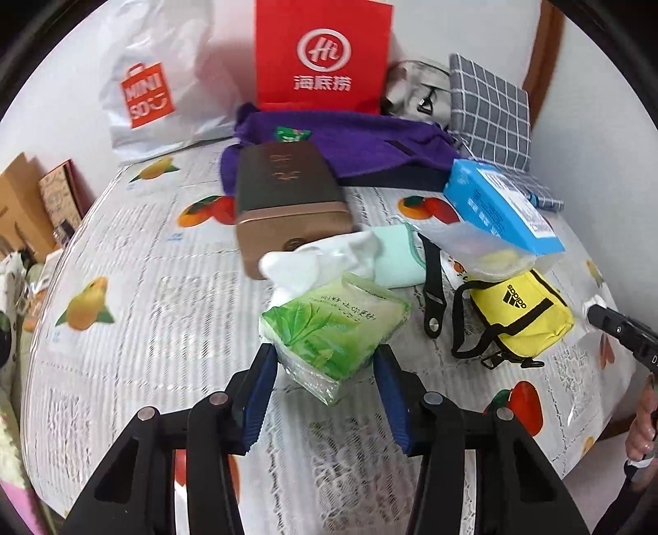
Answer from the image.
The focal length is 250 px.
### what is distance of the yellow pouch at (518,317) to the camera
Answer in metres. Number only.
0.154

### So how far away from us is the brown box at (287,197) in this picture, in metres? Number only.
0.164

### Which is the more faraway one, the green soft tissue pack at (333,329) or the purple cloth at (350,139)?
purple cloth

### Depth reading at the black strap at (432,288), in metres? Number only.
0.192

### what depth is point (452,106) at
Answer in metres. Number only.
0.325

